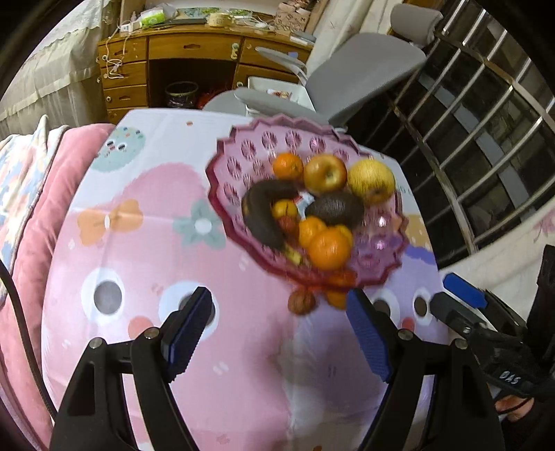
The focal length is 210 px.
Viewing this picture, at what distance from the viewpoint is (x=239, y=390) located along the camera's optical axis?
0.179 metres

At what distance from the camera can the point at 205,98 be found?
1152 mm

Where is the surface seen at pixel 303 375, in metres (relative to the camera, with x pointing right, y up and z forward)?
(0.030, -0.159, 0.204)

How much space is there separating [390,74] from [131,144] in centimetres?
58.6

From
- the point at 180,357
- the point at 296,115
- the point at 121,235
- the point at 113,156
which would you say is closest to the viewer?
the point at 180,357

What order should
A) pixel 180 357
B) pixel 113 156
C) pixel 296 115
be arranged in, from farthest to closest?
pixel 296 115, pixel 113 156, pixel 180 357

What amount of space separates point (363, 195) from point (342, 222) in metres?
0.049

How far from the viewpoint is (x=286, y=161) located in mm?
281

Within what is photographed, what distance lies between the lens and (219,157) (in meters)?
0.231

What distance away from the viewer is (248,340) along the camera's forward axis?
209 mm

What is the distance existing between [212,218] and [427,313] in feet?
1.250

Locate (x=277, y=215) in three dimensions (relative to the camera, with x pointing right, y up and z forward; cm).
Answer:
(0.1, 2.4, 25.4)

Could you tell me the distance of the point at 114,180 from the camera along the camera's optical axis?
24.3cm

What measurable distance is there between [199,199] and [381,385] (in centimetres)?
35.9

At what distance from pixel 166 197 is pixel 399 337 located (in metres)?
0.288

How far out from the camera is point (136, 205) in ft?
0.786

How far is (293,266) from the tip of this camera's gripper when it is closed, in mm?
75

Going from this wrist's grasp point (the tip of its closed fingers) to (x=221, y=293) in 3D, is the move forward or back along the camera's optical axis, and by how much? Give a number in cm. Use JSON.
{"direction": "forward", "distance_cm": 9.4}

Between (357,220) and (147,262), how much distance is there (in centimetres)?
26.8

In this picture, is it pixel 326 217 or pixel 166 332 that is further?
pixel 326 217

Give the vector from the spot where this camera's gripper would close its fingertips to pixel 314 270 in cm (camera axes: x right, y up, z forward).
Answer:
(4.0, -0.1, 8.7)

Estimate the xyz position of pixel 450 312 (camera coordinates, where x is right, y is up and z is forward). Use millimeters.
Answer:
(122, -54, 106)

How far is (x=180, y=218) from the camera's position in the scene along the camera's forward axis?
25.0 cm

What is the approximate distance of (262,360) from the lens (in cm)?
20.2

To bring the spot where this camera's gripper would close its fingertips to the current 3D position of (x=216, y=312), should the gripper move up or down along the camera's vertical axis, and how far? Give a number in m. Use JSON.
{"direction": "down", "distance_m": 0.048}

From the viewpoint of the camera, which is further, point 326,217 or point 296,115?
point 296,115

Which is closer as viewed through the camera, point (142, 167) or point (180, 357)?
point (180, 357)
